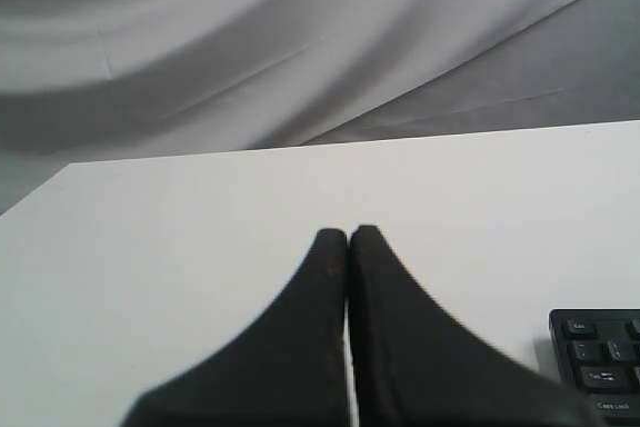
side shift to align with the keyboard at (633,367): 0.156 m right
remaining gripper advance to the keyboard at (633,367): 0.137 m
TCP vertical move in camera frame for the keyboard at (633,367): down
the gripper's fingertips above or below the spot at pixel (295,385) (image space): above
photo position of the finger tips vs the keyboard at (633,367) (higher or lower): higher
